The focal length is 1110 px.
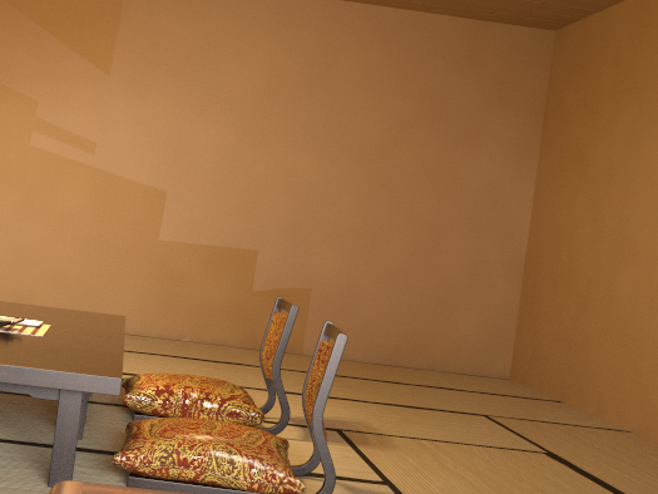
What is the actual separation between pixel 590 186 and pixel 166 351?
2851 mm

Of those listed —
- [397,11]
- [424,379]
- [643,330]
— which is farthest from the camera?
[397,11]

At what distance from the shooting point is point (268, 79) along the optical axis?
305 inches

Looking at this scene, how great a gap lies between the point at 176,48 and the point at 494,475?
4.31 m

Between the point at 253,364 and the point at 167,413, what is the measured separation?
2522 millimetres

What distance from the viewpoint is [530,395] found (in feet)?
23.9

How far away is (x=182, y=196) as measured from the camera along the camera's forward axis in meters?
7.67

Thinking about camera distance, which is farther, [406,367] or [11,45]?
[406,367]

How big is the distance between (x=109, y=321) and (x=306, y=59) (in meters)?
3.59

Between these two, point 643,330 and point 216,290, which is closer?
point 643,330

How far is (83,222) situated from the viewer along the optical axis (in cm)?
756

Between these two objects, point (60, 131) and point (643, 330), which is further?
point (60, 131)

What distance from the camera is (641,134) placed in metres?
6.55

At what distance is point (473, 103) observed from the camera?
26.3 feet

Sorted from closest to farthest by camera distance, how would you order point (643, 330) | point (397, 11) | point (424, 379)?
point (643, 330) < point (424, 379) < point (397, 11)

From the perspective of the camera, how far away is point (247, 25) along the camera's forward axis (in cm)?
772

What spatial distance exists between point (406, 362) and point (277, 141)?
1819mm

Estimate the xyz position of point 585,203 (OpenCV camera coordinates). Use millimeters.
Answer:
(1601, -271, 7186)

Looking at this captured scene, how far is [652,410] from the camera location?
6002 millimetres

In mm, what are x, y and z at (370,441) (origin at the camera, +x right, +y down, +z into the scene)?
(171, 821, 4723)

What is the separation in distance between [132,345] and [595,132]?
10.5ft

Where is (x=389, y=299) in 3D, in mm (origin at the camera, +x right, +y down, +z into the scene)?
(419, 368, 7949)

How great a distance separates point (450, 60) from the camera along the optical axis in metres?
7.98
